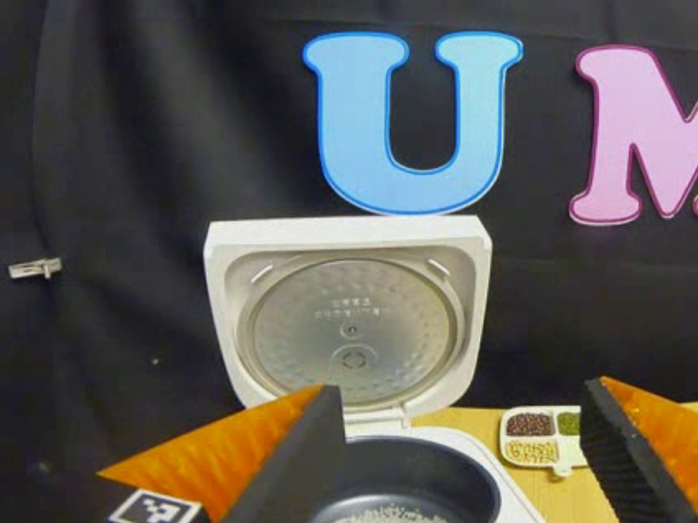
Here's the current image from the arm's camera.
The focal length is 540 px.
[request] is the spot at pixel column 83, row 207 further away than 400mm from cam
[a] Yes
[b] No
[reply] [a]
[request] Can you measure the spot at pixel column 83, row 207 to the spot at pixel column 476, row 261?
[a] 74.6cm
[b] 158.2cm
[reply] [a]
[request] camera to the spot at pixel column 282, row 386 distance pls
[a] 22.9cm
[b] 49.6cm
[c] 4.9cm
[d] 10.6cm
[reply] [b]
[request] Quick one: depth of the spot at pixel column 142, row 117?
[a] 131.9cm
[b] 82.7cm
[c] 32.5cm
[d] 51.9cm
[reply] [b]
